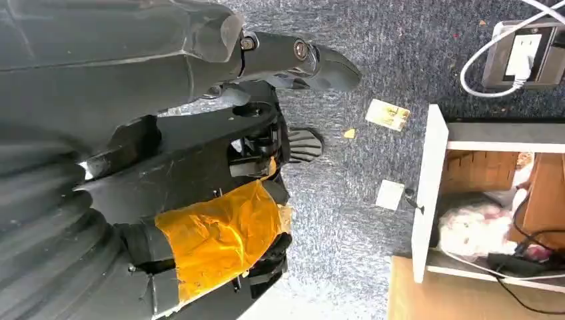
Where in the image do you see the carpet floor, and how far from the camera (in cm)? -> x=374, y=60, 56.5 cm
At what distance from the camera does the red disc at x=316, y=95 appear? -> I can't answer that: there isn't a red disc in the photo.
